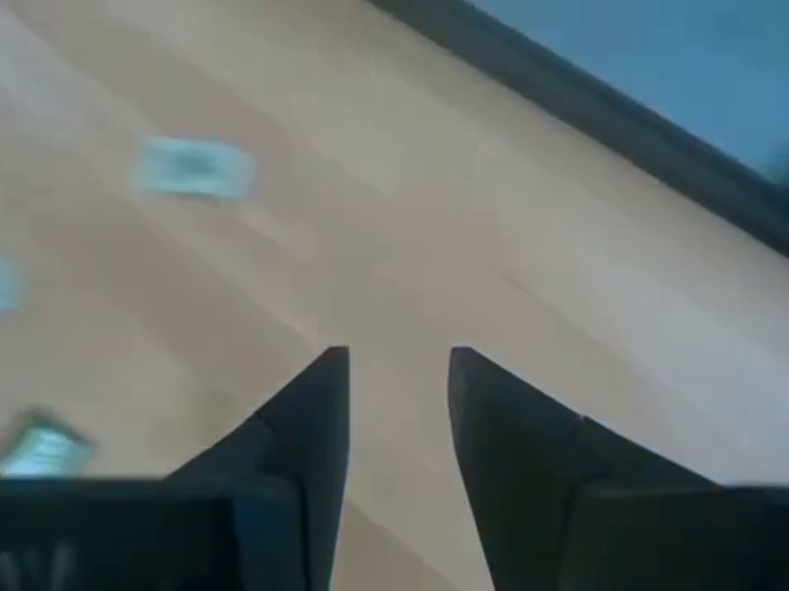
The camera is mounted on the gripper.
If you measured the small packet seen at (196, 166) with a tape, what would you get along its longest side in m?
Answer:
Approx. 0.069 m.
